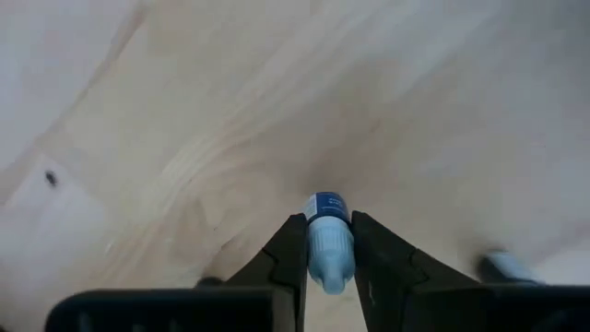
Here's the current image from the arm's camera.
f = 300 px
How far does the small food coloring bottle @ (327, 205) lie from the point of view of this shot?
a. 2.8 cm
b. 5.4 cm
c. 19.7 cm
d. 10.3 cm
d
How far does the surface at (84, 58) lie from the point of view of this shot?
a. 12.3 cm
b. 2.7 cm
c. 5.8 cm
a
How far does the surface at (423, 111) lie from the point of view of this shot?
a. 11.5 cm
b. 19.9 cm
a
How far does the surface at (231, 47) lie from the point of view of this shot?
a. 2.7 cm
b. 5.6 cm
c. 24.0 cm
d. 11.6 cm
d
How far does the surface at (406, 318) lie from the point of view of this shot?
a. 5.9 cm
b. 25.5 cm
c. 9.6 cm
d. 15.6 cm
a
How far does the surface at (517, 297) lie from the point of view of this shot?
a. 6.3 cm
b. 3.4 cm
b
